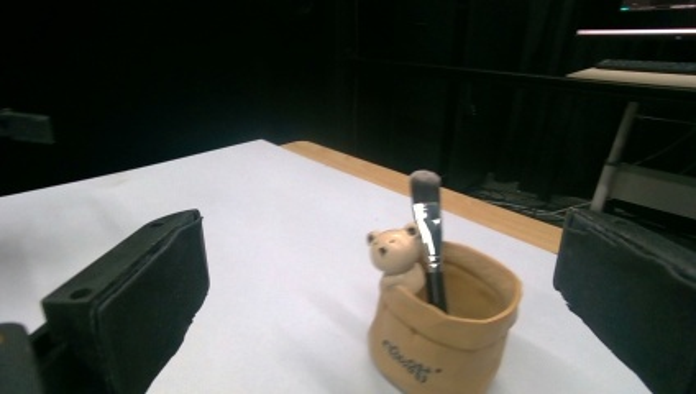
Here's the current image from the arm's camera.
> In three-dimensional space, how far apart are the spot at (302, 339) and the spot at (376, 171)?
I'd say 15.2 inches.
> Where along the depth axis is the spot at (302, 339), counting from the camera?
Its depth is about 10.3 inches.
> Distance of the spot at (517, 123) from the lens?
75.3 inches.
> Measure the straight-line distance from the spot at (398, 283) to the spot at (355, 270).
Just about 5.7 inches.
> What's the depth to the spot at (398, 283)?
The depth is 7.8 inches.
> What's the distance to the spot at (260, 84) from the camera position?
46.2 inches or so.
